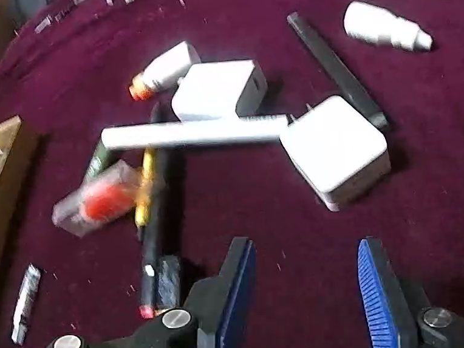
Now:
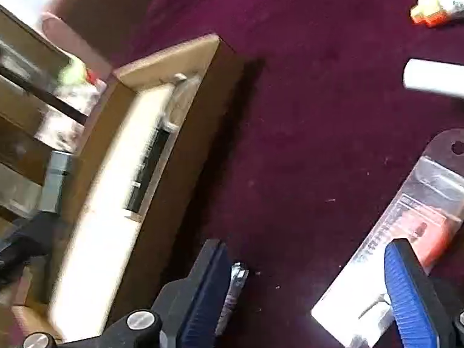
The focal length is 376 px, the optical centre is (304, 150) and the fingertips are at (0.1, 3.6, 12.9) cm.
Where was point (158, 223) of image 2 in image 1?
out of view
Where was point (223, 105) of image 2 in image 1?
[23, 171]
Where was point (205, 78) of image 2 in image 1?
[10, 151]
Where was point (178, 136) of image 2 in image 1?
out of view
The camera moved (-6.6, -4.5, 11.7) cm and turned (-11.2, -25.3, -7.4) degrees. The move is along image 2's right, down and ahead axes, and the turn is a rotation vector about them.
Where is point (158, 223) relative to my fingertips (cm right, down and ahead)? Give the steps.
Match in image 1: out of view, so can't triangulate
Depth by eye ≈ 23.6 cm
Right of the camera ≈ -9.8 cm
Down from the camera ≈ 4.9 cm
Offset = (right, down, depth) - fingertips = (-9.8, 4.9, 23.6) - (0.1, 3.6, 12.9) = (-9.9, 1.3, 10.7) cm
Would the fingertips close on that exact spot? no
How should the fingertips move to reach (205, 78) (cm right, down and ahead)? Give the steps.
Match in image 1: (10, 151)
Lens distortion: too large to triangulate
Depth by eye ≈ 27.1 cm
Right of the camera ≈ -7.4 cm
Down from the camera ≈ -5.4 cm
Offset = (right, down, depth) - fingertips = (-7.4, -5.4, 27.1) - (0.1, 3.6, 12.9) = (-7.5, -9.0, 14.2) cm
Would the fingertips close on that exact spot? no
